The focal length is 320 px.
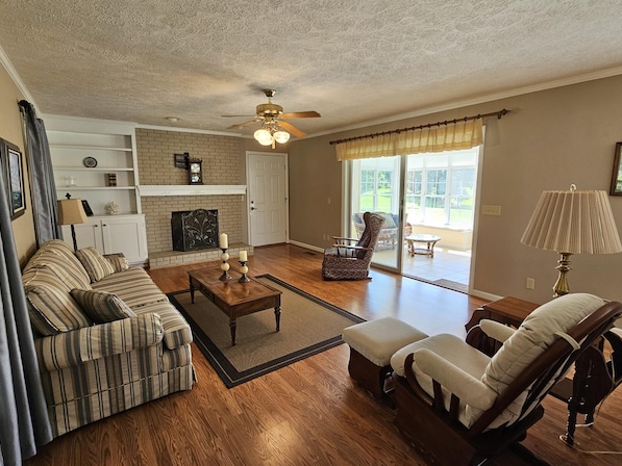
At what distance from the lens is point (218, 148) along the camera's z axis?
620 cm

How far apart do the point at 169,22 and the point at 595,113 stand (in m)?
3.57

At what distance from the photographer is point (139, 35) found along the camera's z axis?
6.91ft

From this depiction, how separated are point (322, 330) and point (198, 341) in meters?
1.15

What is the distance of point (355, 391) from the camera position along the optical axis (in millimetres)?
2201

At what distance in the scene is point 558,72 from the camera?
2900mm

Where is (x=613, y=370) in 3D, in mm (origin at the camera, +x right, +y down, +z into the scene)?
(1569, 718, 1695)

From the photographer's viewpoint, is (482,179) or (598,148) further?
(482,179)

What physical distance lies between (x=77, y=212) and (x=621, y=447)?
198 inches

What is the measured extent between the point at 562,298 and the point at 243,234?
231 inches

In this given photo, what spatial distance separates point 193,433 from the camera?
6.00 ft

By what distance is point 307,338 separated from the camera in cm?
293

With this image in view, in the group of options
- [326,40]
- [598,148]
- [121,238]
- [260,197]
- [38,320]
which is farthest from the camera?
[260,197]

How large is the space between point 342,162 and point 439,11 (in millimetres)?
3845

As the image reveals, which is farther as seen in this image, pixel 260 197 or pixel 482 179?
pixel 260 197

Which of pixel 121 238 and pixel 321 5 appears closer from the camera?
pixel 321 5

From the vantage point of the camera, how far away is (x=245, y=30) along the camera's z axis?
2.05m

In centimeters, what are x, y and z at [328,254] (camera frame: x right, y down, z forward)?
(26, 32, 474)

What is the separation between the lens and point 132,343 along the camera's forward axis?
73.8 inches

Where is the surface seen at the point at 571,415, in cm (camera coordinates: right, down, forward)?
(142, 100, 178)

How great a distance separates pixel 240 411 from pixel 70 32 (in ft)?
8.85

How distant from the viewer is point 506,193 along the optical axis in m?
3.61

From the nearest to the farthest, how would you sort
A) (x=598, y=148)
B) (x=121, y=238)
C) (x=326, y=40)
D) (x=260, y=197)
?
(x=326, y=40)
(x=598, y=148)
(x=121, y=238)
(x=260, y=197)
